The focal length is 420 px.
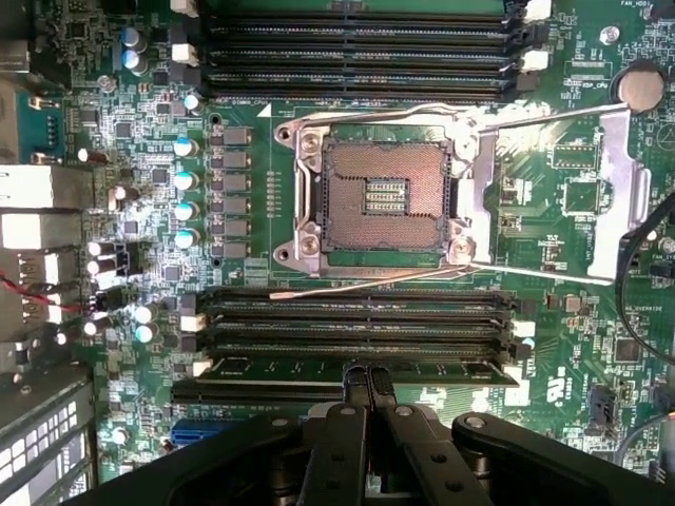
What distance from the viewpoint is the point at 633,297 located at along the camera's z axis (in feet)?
0.650

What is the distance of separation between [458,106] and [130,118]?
0.151 metres

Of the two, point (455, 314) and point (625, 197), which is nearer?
point (625, 197)

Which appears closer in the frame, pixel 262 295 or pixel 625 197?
pixel 625 197

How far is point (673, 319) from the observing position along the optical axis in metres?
0.199

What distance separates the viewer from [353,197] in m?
0.192

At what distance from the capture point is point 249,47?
18.4cm

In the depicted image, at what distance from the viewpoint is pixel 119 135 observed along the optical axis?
7.56 inches

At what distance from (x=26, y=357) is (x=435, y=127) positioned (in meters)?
0.208

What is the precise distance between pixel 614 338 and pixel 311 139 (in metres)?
0.174

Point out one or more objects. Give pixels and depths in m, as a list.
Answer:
- ram (306, 369): 0.195 m
- empty processor socket (384, 207): 0.194 m

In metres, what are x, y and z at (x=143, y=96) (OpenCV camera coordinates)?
(-0.089, -0.075, 0.191)

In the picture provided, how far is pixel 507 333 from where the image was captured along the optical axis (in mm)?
189

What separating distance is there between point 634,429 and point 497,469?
6.40 inches

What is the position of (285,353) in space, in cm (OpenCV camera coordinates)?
(-2.5, 4.6, 19.9)

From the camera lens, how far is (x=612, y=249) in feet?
0.457

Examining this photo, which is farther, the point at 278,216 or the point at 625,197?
the point at 278,216

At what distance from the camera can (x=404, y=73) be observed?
0.185 m
